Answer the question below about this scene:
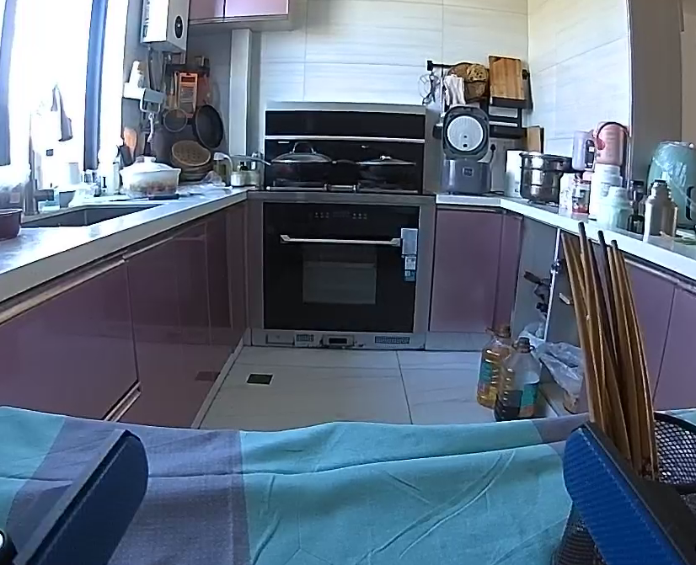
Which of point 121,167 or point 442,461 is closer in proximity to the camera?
point 442,461

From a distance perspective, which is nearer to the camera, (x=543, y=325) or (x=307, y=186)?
(x=543, y=325)

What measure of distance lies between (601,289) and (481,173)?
7.821ft

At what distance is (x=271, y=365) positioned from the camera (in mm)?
2417

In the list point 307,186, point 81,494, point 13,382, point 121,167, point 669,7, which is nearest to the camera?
point 81,494

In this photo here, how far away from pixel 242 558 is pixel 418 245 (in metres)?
2.326

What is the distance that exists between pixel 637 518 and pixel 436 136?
292.0 cm

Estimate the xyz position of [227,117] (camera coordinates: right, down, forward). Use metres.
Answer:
(-0.700, -0.962, 2.866)

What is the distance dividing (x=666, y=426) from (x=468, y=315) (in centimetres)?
238.7

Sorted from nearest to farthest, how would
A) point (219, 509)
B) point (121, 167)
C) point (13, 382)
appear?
point (219, 509), point (13, 382), point (121, 167)

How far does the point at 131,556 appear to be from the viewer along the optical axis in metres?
0.266

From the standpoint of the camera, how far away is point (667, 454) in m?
0.285

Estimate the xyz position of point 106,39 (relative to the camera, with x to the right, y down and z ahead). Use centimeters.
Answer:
(-116.4, -116.9, 211.0)

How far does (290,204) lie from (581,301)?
2257 mm

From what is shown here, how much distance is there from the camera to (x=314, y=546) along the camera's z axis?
29.6 cm

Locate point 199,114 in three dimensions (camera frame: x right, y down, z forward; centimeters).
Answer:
(-85.5, -96.8, 279.2)

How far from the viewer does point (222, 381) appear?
2230mm

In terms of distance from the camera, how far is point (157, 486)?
33.9cm

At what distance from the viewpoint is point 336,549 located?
29.4 centimetres

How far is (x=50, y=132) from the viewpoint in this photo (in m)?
1.362

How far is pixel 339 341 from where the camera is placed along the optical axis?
105.75 inches

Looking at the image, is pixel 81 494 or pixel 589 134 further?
pixel 589 134

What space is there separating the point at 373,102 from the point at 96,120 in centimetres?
152.8
